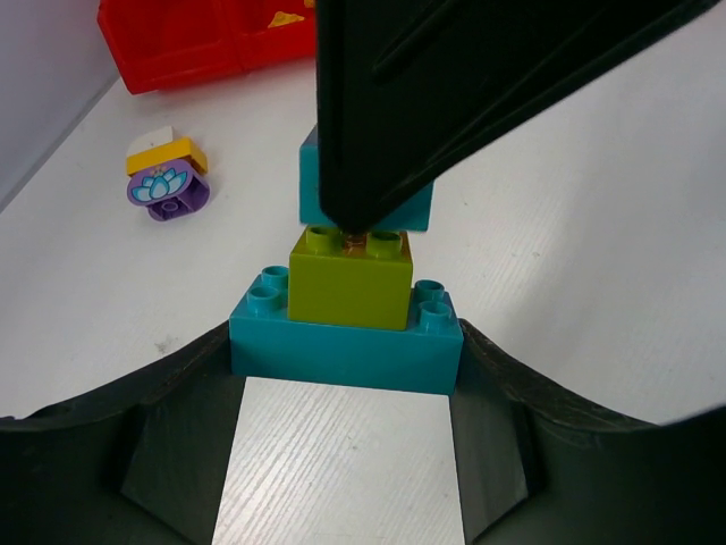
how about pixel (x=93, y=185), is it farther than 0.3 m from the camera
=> yes
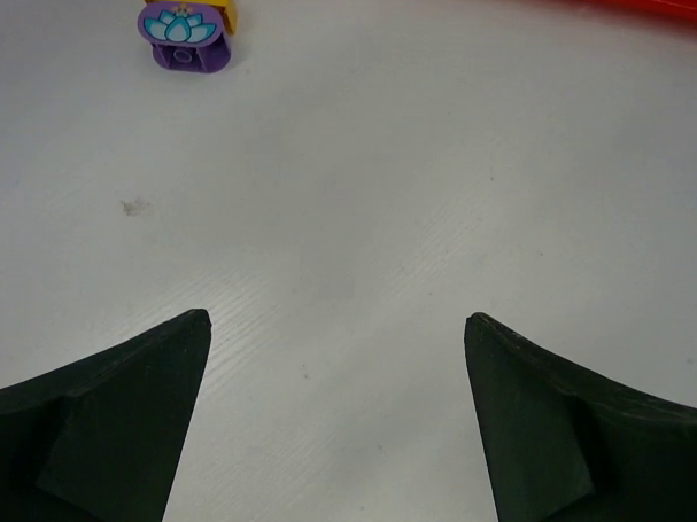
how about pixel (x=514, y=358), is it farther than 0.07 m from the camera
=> yes
